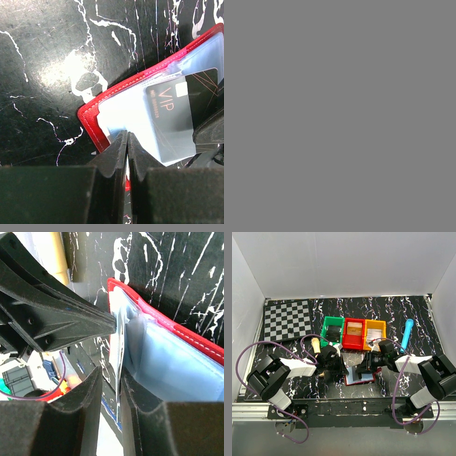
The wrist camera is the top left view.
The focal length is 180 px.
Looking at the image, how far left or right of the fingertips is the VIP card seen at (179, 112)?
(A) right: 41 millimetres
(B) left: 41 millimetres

(A)

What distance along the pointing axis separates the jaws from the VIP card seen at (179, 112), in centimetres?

1.1 centimetres

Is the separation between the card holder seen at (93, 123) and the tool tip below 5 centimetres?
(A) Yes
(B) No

(A)

